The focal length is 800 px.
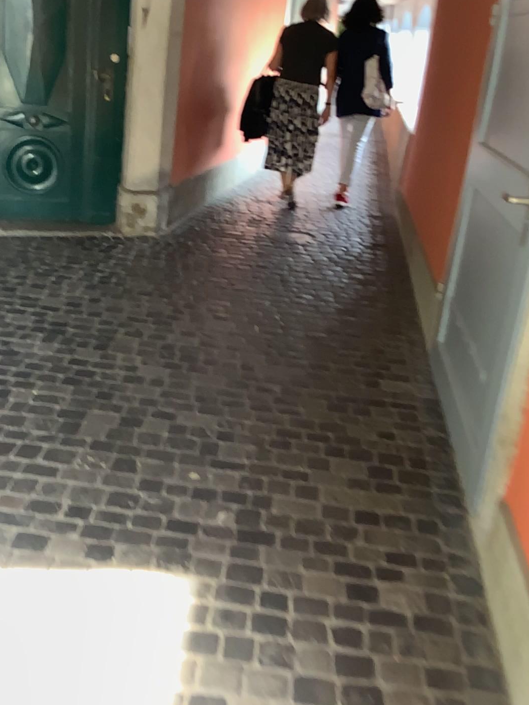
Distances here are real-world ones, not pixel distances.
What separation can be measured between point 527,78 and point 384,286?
2.13 meters

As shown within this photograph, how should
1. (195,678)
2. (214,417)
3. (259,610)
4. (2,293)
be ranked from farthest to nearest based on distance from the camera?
(2,293)
(214,417)
(259,610)
(195,678)

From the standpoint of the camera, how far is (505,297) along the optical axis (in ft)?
8.43

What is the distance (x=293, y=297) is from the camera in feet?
14.4

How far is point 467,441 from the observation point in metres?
2.81

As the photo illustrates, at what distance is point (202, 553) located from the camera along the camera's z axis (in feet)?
7.61

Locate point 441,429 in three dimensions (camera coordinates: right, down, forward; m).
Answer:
(0.69, 0.30, 3.16)

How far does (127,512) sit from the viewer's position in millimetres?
2462

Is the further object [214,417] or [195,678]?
[214,417]

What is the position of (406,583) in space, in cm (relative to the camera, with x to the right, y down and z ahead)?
(40, 65, 230)

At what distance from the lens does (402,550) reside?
2.44m

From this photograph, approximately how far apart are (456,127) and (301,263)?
122 cm

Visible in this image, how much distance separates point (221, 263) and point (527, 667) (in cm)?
322

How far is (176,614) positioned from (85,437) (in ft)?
3.08

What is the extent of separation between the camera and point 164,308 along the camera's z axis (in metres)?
4.08

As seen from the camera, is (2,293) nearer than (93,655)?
No

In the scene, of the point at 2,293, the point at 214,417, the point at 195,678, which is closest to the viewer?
the point at 195,678

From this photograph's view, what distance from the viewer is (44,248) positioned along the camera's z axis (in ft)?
15.8

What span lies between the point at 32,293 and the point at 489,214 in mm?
2334

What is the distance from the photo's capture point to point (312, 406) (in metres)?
3.27

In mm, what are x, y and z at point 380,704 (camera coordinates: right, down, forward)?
(266, 812, 1907)

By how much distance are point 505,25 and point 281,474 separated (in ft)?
6.46
